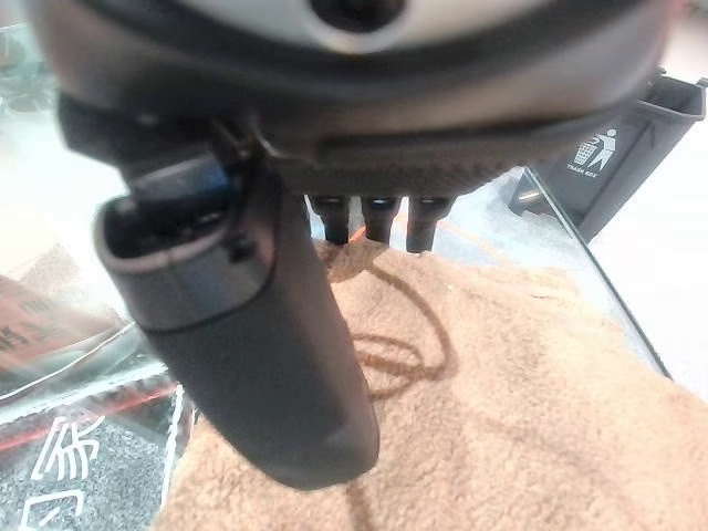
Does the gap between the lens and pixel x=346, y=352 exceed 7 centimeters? yep
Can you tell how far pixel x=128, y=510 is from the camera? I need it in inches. ~5.7 inches
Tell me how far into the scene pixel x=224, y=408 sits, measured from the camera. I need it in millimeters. ~72 millimeters
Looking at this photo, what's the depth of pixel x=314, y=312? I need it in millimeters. ~70 millimeters
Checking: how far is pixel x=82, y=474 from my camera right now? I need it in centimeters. ~15.0 centimeters
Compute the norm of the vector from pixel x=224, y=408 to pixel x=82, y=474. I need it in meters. ~0.136 meters
